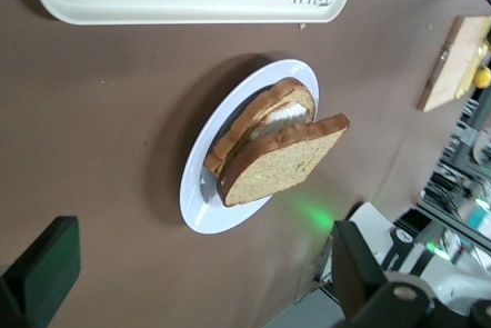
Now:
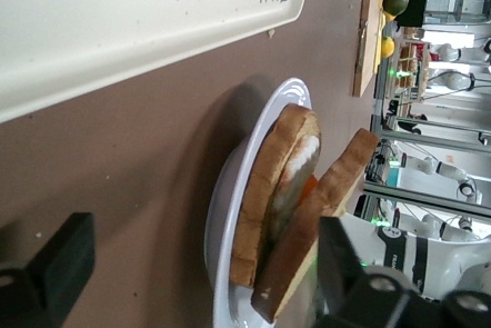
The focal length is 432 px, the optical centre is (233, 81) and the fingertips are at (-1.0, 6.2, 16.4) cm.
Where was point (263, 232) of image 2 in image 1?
[236, 147]
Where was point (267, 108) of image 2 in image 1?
[261, 69]
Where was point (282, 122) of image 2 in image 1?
[277, 86]
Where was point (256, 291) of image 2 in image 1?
[219, 179]
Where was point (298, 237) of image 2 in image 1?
[249, 153]
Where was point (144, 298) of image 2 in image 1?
[150, 149]
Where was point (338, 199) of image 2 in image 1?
[286, 143]
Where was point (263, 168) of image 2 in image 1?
[251, 110]
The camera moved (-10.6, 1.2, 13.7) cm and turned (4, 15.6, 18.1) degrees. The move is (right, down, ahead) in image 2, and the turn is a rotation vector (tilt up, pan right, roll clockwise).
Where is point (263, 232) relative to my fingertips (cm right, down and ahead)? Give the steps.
Same point in image 1: (236, 147)
Lens distortion: small
Corrected for the turn = (236, 147) rotated by (-4, -15.6, -18.1) degrees = (143, 195)
Parallax in x = 143 - 263 = -120 px
Pixels from centre = 143 - 233 = -90 px
Depth = (focal length * move right - pixels from centre * move ahead) / parallax = (432 * (-10.6) - (-90) * 13.7) / (-120) = (-4579.2 - (-1233)) / (-120) = -3346.2 / (-120) = 27.9 cm
Right of the camera = (x - centre x) * depth / focal length = (263 - 233) * 27.9 / 432 = 1.9 cm
Down from the camera = (y - centre y) * depth / focal length = (232 - 81) * 27.9 / 432 = 9.8 cm
From the fingertips = (right, down, depth) - fingertips = (1.9, 9.8, 27.9) - (-1.0, 6.2, 16.4) = (2.9, 3.6, 11.5) cm
Is that point where the fingertips would close? no
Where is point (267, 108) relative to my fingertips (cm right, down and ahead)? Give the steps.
Same point in image 1: (261, 69)
Lens distortion: small
Corrected for the turn = (261, 69) rotated by (-4, -15.6, -18.1) degrees = (144, 109)
Parallax in x = 144 - 267 = -123 px
Pixels from centre = 144 - 233 = -89 px
Depth = (focal length * move right - pixels from centre * move ahead) / parallax = (432 * (-10.6) - (-89) * 13.7) / (-123) = (-4579.2 - (-1219.3)) / (-123) = -3359.9 / (-123) = 27.3 cm
Right of the camera = (x - centre x) * depth / focal length = (267 - 233) * 27.3 / 432 = 2.1 cm
Down from the camera = (y - centre y) * depth / focal length = (108 - 81) * 27.3 / 432 = 1.7 cm
From the fingertips = (right, down, depth) - fingertips = (2.1, 1.7, 27.3) - (-1.0, 6.2, 16.4) = (3.1, -4.5, 10.9) cm
Is that point where the fingertips would close? no
